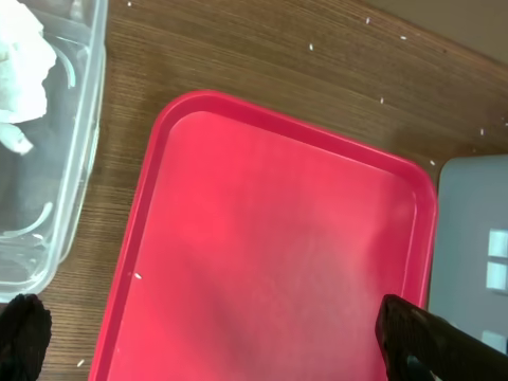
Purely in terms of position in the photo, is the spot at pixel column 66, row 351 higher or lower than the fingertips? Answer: The spot at pixel column 66, row 351 is lower in the photo.
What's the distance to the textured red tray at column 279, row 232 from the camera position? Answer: Its depth is about 31.2cm.
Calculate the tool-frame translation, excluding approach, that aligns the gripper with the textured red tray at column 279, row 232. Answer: You'd move 6.1cm to the right and 9.8cm down.
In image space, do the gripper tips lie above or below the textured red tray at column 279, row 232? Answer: In the picture, the gripper tips are below the textured red tray at column 279, row 232.
